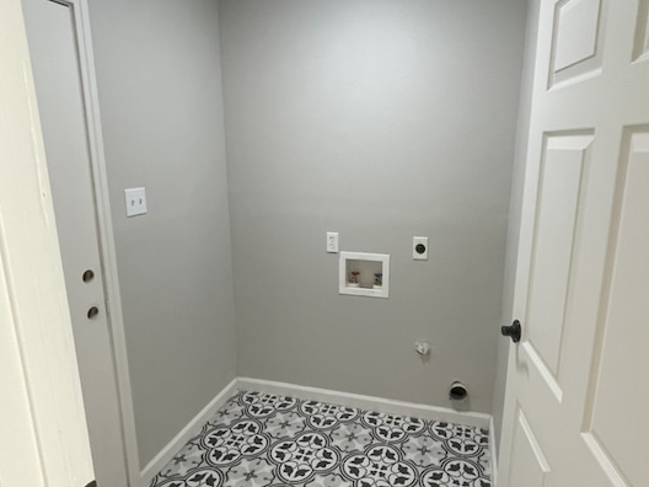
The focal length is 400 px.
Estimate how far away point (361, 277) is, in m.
2.279
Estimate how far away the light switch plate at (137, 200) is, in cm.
173.2
